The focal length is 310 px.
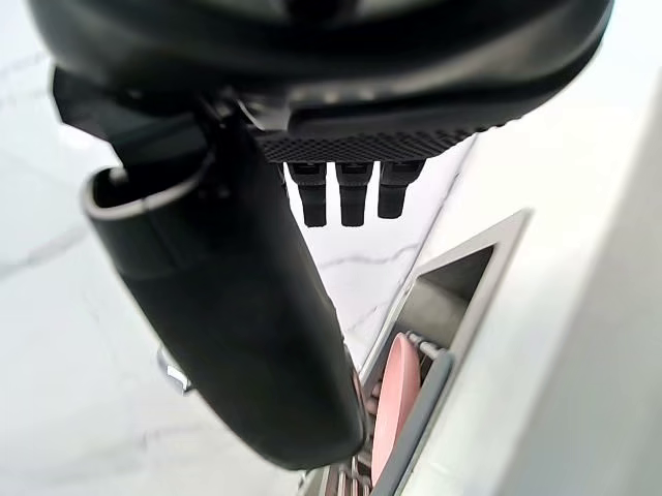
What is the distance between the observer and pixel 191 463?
0.63 meters

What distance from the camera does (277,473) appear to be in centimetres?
63.3

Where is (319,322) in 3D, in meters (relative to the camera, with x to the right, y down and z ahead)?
(-0.004, 0.015, 0.065)

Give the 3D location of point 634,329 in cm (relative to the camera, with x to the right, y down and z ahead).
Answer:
(10.3, 2.7, 10.6)

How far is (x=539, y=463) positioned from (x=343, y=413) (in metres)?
0.08

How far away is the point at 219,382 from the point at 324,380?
0.02 meters

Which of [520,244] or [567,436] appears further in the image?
[520,244]

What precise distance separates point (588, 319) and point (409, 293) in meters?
0.41

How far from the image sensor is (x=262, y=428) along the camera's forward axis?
2.73 inches

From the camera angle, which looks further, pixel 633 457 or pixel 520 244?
pixel 520 244

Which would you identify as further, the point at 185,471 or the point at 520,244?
the point at 185,471

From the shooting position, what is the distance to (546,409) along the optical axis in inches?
4.25

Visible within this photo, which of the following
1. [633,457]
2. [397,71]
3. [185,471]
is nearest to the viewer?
[397,71]

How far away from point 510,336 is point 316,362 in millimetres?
130

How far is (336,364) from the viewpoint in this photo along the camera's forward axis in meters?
0.07

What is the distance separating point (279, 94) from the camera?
0.167ft

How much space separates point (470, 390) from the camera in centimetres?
16.6

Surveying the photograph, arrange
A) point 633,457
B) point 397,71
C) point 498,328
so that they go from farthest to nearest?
point 498,328
point 633,457
point 397,71

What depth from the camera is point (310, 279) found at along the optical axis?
6.5cm

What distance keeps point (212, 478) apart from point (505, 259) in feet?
2.38

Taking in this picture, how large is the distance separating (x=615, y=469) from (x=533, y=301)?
0.07 metres

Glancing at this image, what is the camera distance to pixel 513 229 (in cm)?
21.9

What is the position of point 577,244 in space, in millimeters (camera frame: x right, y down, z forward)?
(110, -3, 141)
